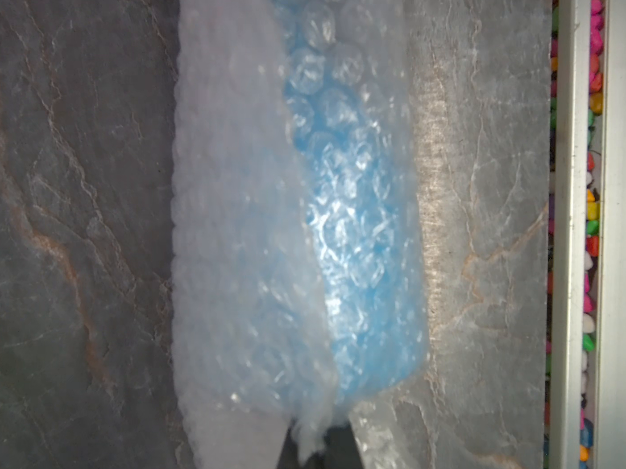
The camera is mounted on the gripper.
pixel 548,62 depth estimate ... 159 mm
pixel 78,276 distance to camera ... 159 mm
pixel 559,167 distance from viewpoint ... 165 mm
pixel 111,273 ↔ pixel 501,293 distance ... 209 mm
pixel 19,174 z-depth ... 157 mm
pixel 144,357 depth estimate ... 160 mm
distance camera to pixel 501,293 ... 161 mm
